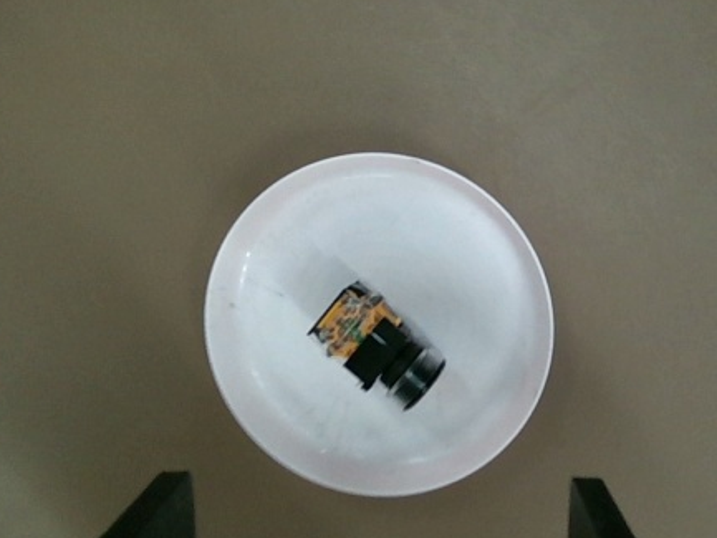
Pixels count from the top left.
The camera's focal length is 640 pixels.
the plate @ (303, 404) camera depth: 0.368 metres
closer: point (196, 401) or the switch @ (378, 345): The switch @ (378, 345)
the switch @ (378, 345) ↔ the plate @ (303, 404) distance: 0.070 metres
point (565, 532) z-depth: 0.352 metres
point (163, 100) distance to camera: 0.360 metres
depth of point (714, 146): 0.305 metres
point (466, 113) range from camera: 0.328 metres
